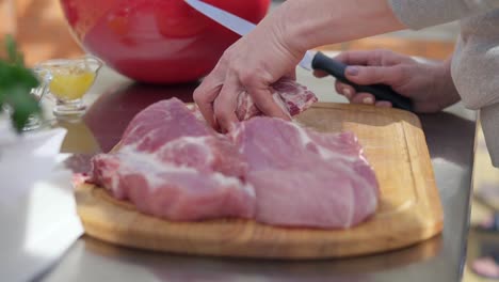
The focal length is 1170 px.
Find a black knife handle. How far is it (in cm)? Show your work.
Location: (371, 89)
Endpoints: (314, 59), (412, 108)
Size in the image = sqrt((412 - 314)**2 + (108 - 59)**2) = 110 px
Physical size ~ 13.6 cm
Distance = focal length * physical size / size in the image = 1170 * 13.6 / 110 = 144.7 cm
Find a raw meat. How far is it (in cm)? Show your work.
Location: (239, 171)
Endpoints: (96, 156), (377, 188)
Size in the image = sqrt((377 - 96)**2 + (188 - 156)**2) = 283 px
Physical size ~ 26.9 cm
Distance = focal length * physical size / size in the image = 1170 * 26.9 / 283 = 111.2 cm
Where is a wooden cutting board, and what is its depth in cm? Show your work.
Location: (268, 241)
Endpoints: (92, 235), (431, 174)
Size in the image = sqrt((431 - 92)**2 + (235 - 174)**2) = 344 px
Physical size ~ 32.0 cm
Distance = focal length * physical size / size in the image = 1170 * 32.0 / 344 = 108.8 cm
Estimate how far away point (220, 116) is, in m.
1.284
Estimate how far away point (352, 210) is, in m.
1.073
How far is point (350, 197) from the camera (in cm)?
108.1
